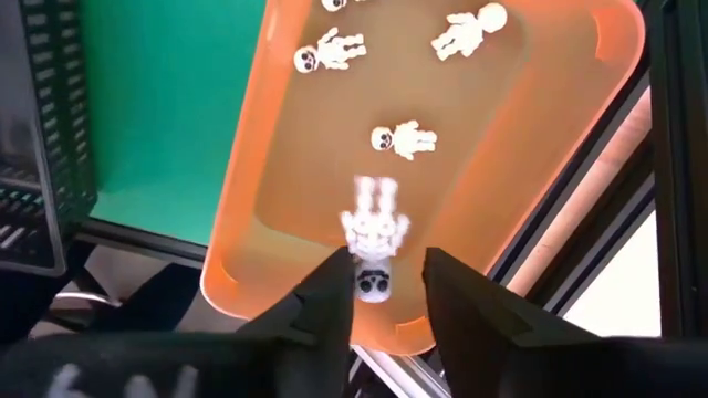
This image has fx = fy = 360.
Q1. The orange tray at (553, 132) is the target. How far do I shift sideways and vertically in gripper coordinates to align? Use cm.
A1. The alignment correction needed for the orange tray at (553, 132) in the end effector's frame is 8 centimetres right and 3 centimetres up.

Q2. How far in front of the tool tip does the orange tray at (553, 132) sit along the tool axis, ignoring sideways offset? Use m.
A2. Along the tool axis, the orange tray at (553, 132) sits beyond the tool tip by 0.06 metres.

